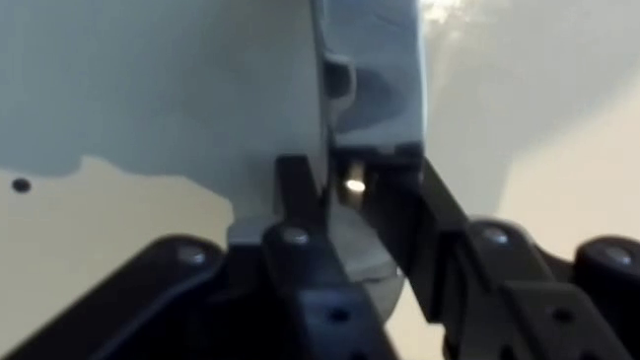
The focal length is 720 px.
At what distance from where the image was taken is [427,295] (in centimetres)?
14.9

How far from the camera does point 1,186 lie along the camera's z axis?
159 millimetres

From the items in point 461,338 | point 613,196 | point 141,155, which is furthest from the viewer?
point 613,196

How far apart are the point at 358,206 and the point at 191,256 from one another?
0.050 metres

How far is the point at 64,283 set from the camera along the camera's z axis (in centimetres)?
17.6

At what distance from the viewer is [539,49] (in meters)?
0.173

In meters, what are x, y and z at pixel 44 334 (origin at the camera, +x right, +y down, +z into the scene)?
(-0.038, 0.022, 0.098)

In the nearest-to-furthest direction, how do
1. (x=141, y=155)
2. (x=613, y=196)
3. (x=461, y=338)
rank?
(x=461, y=338), (x=141, y=155), (x=613, y=196)

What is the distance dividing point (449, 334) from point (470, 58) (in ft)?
0.210

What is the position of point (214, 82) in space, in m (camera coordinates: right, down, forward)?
(-0.023, -0.022, 0.158)

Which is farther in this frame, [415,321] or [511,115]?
[415,321]

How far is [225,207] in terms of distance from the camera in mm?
176

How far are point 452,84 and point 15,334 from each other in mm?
125

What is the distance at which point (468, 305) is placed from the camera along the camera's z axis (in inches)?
4.94

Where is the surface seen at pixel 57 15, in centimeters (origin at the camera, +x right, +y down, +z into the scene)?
(-5.4, -3.4, 14.2)

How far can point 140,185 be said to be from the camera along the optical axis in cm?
16.7

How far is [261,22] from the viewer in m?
0.153

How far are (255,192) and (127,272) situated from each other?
0.065m

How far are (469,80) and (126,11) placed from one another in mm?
80

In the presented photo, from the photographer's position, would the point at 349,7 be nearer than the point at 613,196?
Yes

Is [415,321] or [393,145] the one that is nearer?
[393,145]

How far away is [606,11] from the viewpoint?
171 millimetres
